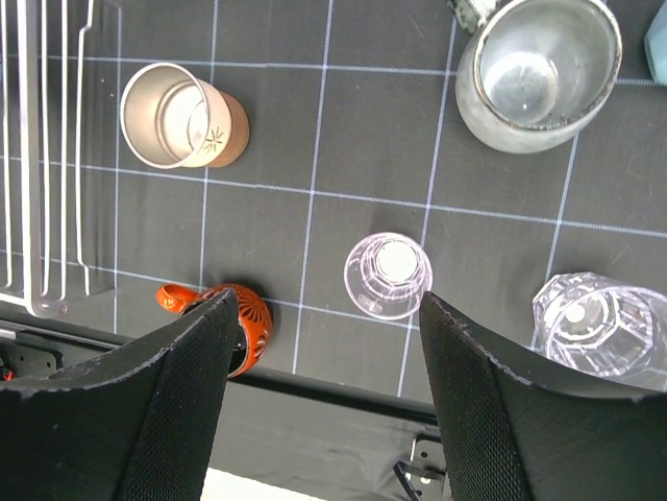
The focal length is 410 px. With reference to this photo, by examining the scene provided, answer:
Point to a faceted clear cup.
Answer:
(599, 324)

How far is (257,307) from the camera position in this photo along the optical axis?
36.9 cm

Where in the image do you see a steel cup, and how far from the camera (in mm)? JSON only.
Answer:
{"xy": [182, 115], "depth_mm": 369}

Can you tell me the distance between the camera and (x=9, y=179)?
45.9cm

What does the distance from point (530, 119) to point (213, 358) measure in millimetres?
302

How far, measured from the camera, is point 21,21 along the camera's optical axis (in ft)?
1.023

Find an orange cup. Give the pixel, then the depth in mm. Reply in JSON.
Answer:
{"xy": [253, 314], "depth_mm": 358}

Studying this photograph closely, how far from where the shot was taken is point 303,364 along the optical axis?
0.401 m

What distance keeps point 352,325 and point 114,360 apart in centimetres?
31.0

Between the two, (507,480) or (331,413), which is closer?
(507,480)

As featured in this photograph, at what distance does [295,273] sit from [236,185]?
0.336 feet

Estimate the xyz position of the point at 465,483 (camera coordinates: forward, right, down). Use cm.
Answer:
(9.6, 3.1, 5.5)

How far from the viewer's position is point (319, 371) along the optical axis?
1.307ft

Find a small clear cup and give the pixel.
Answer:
[388, 275]

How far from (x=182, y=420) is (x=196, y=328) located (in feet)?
0.072

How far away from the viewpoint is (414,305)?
1.122ft

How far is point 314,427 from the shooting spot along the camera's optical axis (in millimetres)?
405

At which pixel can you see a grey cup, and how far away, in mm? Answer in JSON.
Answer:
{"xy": [537, 68], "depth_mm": 309}

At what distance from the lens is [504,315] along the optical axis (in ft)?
1.139

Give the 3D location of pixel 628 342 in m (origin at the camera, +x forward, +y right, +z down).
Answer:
(0.301, 0.219, 0.069)

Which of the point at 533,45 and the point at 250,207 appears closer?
the point at 533,45

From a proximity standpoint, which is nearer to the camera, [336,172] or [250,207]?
[336,172]
